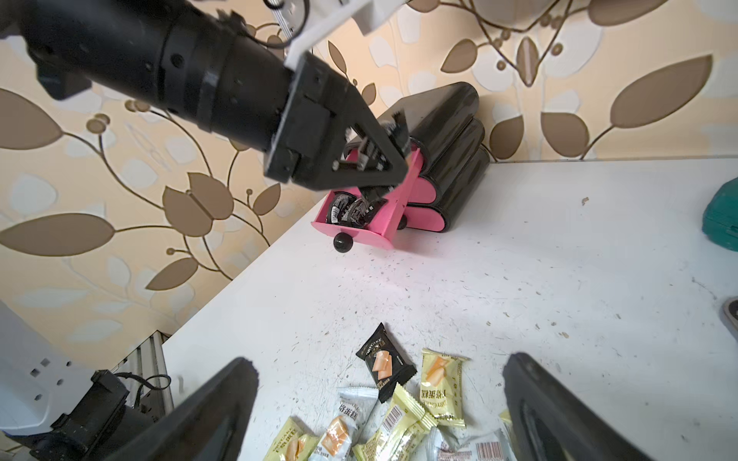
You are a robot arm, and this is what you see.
Looking at this frame, how far are the fingertips from the white packet at (357, 399)?
Answer: I estimate 0.259 metres.
Relative to my fingertips, how far to the side is the yellow packet at (442, 367)?
Answer: It comes to 0.075 metres to the right.
Is the yellow packet at (442, 367) still farther away than 0.1 metres along the line the tool tip is pointing? Yes or no?
Answer: yes
